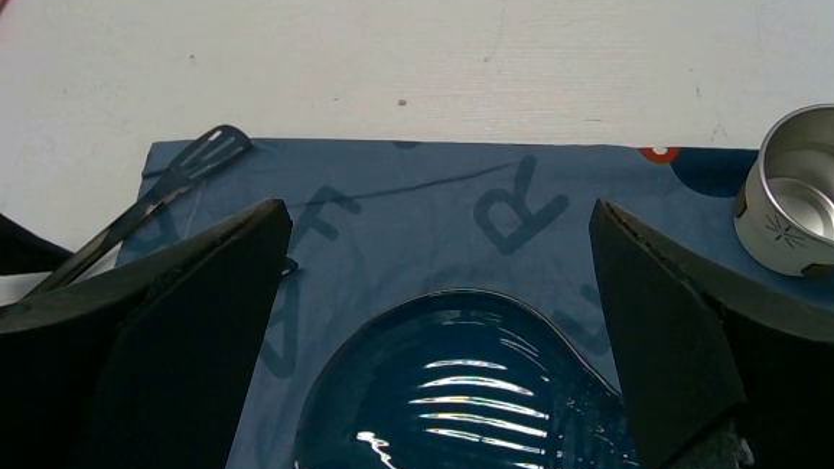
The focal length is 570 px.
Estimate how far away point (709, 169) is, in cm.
36.4
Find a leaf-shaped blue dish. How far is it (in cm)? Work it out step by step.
Position in the image: (456, 391)
Edges: (312, 389), (611, 389)
Span in the image = 611 - 312 = 299 px
Physical span ≈ 16.9 cm
Distance from the camera = focal length * physical span / span in the image = 570 * 16.9 / 299 = 32.2 cm
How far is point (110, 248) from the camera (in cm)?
42.5
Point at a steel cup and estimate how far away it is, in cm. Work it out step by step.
Position in the image: (831, 194)
Edges: (828, 106), (828, 270)
Span in the image = 270 - 106 = 164 px
Physical span ≈ 8.7 cm
Distance from the camera = focal length * physical span / span in the image = 570 * 8.7 / 164 = 30.2 cm
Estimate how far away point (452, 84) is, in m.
0.438
